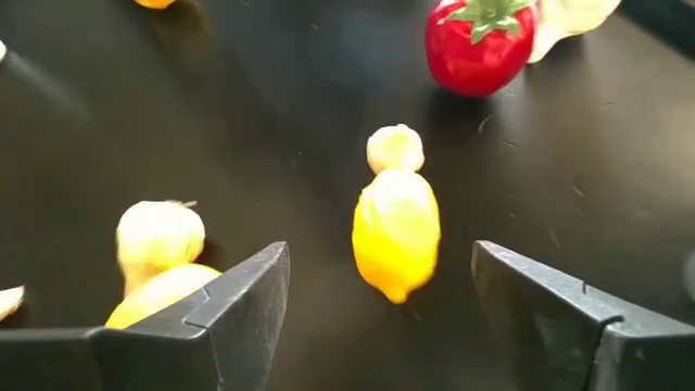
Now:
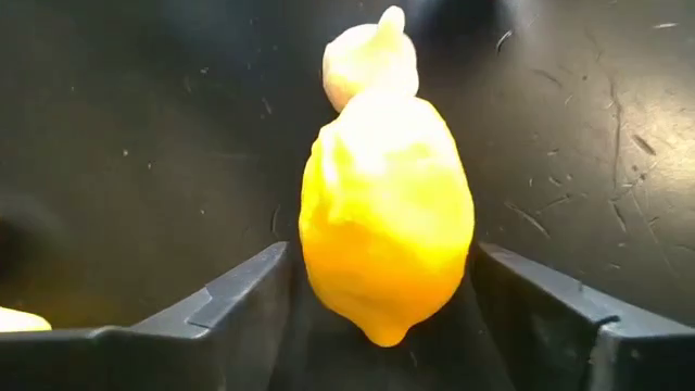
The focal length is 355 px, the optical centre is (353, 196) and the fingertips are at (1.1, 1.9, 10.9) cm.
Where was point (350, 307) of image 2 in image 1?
[376, 283]
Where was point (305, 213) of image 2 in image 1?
[354, 234]
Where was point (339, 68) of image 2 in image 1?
[375, 153]
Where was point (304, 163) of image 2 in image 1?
[355, 206]
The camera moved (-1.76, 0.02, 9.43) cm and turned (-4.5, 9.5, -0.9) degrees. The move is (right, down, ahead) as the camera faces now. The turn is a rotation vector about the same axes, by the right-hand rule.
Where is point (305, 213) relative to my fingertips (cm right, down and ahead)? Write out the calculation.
Match in image 1: (354, 234)
Lens distortion: small, but the shift is too small to rely on once the turn is undone
Depth by eye ≈ 9.2 cm
Right of the camera = (x − centre x) × depth ÷ focal length = (305 − 353) × 9.2 ÷ 355 = -1.2 cm
Down from the camera = (y − centre y) × depth ÷ focal length = (213 − 196) × 9.2 ÷ 355 = 0.4 cm
From the fingertips = (right, down, depth) − fingertips = (-1.2, 0.4, 9.2) − (1.1, 1.9, 10.9) = (-2.3, -1.5, -1.7) cm
If I closed now, would that point be between the fingertips? no
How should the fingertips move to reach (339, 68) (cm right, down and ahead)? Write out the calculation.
Match in image 1: (375, 153)
Lens distortion: small
Without the rotation = (375, 153) rotated by (4.5, -9.5, 0.9) degrees = (317, 124)
Shift in y = 124 − 68 = 56 px
Pixels from centre = 124 − 196 = -72 px
Depth = (focal length × move down − pixels from centre × move ahead) ÷ shift = (355 × 0.02 − (-72) × 9.43) ÷ 56 = (7.1 − (-678.96)) ÷ 56 = 686.06 ÷ 56 = 12.3 cm
Right of the camera = (x − centre x) × depth ÷ focal length = (339 − 353) × 12.3 ÷ 355 = -0.5 cm
Down from the camera = (y − centre y) × depth ÷ focal length = (68 − 196) × 12.3 ÷ 355 = -4.4 cm
From the fingertips = (right, down, depth) − fingertips = (-0.5, -4.4, 12.3) − (1.1, 1.9, 10.9) = (-1.6, -6.3, 1.4) cm
If I closed now, would that point be between the fingertips? no
